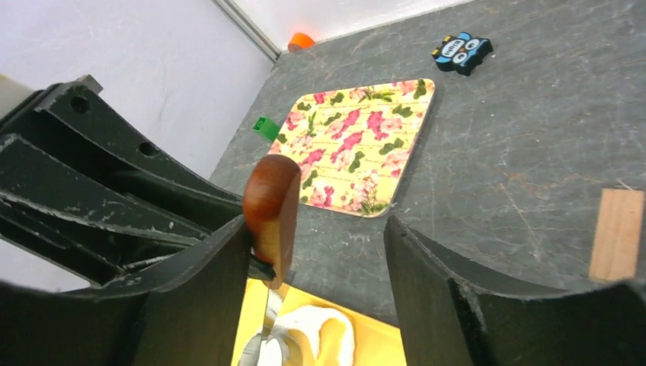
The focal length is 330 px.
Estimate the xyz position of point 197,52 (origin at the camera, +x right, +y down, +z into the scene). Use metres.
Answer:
(-0.296, -0.314, 0.785)

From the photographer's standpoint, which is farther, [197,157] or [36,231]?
[197,157]

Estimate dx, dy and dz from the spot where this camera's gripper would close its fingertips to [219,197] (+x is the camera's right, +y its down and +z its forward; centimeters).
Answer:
(-4.9, -1.0, 1.4)

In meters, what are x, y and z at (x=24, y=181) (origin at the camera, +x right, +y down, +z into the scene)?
(-0.115, -0.001, 0.126)

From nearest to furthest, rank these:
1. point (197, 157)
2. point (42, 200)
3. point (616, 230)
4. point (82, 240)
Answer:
point (42, 200) < point (82, 240) < point (616, 230) < point (197, 157)

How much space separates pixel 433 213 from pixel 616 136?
0.568 ft

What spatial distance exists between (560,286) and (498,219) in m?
0.076

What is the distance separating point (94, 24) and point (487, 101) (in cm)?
72.7

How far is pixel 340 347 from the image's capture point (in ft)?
1.153

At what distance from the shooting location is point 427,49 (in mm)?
505

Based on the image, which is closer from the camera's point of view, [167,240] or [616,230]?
[167,240]

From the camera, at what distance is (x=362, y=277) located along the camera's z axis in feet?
1.245

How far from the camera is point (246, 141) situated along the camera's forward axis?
0.732 m

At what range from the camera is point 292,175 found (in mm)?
113

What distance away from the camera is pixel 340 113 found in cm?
55.5

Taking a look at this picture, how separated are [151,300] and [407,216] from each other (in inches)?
13.70

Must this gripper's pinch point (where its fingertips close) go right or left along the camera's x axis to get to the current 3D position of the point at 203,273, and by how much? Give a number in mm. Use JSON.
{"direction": "left", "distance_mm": 30}

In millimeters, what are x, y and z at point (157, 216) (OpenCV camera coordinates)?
(-74, 15, 148)

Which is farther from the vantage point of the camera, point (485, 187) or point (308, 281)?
point (308, 281)

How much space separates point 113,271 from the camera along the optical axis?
6.68 inches

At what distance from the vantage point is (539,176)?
0.314m

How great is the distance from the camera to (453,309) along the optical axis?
0.239ft

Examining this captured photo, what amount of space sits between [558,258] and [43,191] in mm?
345

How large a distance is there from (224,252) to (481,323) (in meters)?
0.076

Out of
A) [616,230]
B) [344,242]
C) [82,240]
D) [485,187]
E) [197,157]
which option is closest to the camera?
[82,240]

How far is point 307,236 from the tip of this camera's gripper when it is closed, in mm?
323

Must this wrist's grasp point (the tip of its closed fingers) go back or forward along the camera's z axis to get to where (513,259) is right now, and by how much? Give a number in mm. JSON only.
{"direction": "forward", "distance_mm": 143}
